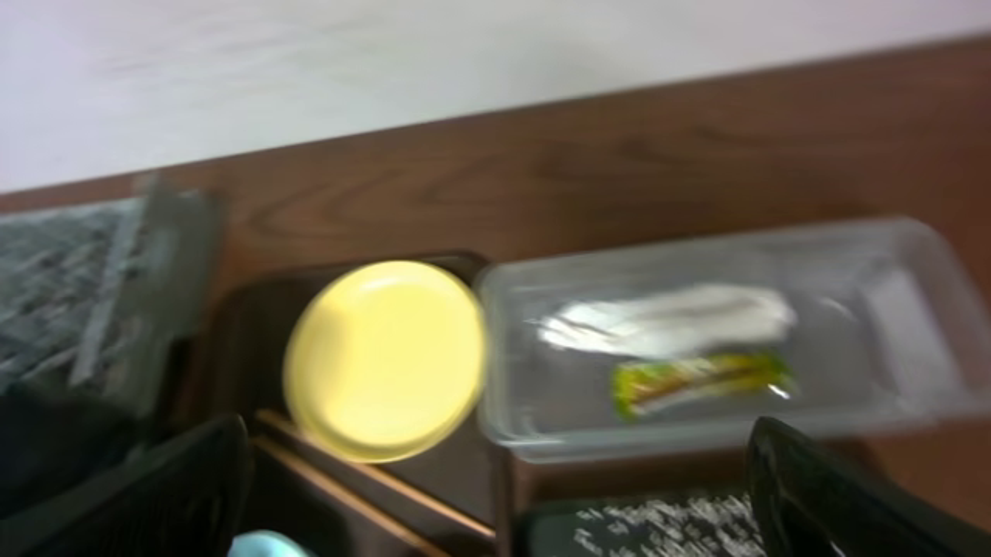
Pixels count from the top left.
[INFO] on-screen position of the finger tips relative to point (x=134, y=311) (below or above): below
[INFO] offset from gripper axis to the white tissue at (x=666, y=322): 14.4 cm right; 13.8 cm down
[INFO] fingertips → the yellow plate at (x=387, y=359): 39.3 cm
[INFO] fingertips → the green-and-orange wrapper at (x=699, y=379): 34.7 cm
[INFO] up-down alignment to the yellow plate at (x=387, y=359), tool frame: 19.7 cm down
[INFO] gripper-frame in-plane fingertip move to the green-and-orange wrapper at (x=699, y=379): 16.3 cm right; 16.8 cm down
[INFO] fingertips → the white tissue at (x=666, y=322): 35.6 cm
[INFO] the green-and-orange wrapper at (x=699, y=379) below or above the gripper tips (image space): above
